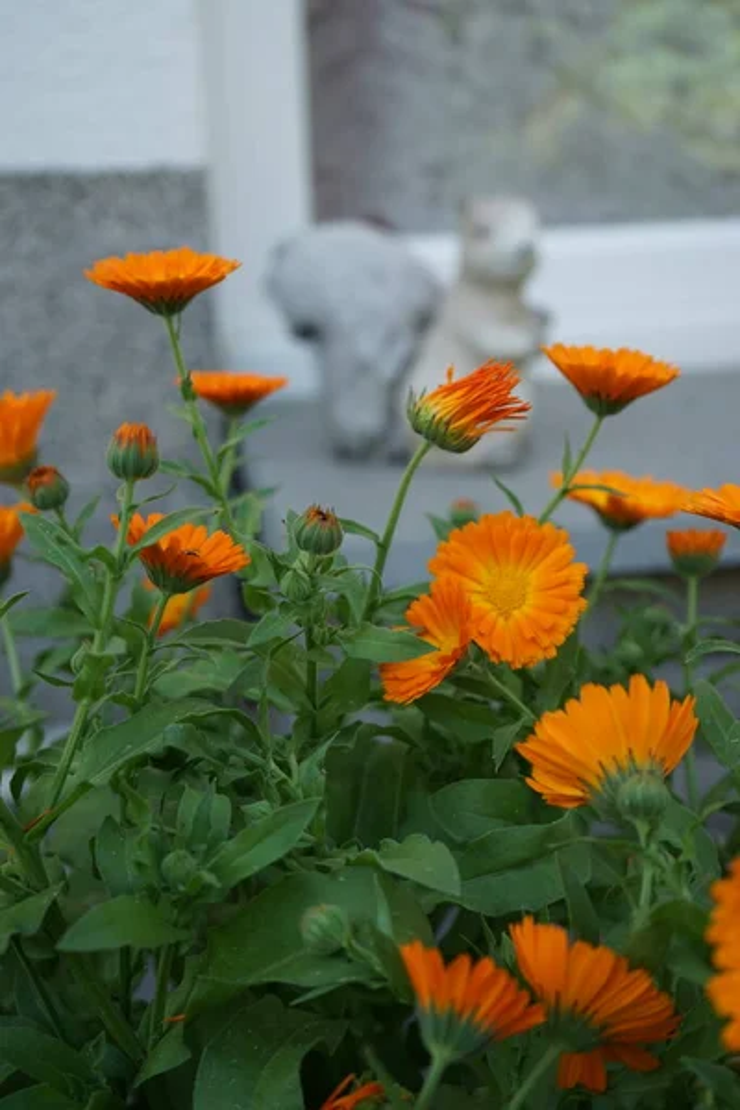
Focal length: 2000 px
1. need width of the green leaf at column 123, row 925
16 millimeters.
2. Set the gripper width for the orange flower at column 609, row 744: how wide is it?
59 millimeters.
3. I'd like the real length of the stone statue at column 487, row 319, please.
215 millimeters.
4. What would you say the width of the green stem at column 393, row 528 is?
4 millimeters.
